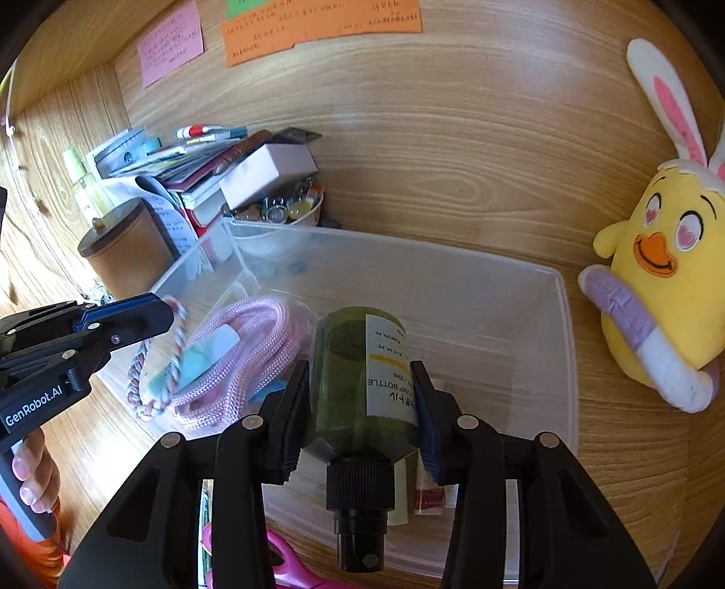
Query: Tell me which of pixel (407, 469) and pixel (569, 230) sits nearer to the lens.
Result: Of pixel (407, 469) and pixel (569, 230), the shallower in depth is pixel (407, 469).
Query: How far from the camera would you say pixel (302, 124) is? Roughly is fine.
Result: The depth of pixel (302, 124) is 243 millimetres.
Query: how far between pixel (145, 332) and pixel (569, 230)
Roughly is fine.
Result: A string stretched from pixel (145, 332) to pixel (569, 230) would measure 350 millimetres.
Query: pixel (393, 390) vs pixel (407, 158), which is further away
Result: Of pixel (393, 390) and pixel (407, 158), the one with the larger depth is pixel (407, 158).
